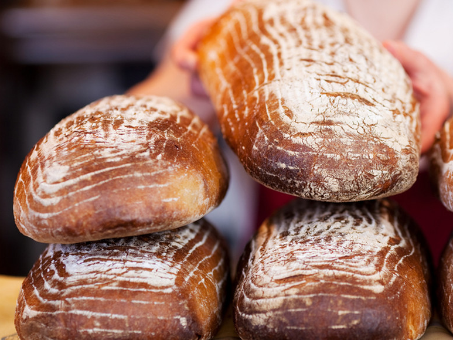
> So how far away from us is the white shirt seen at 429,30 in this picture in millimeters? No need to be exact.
955 mm
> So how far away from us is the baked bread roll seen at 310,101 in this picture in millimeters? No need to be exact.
584 mm
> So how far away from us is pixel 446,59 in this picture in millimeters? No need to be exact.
961 mm
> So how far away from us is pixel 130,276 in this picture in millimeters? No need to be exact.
572 mm
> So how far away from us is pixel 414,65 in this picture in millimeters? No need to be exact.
690 mm
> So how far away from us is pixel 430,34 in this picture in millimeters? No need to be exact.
954 mm
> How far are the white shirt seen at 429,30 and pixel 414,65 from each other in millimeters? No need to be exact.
277 mm
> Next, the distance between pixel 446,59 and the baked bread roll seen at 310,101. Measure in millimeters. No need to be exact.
414 mm
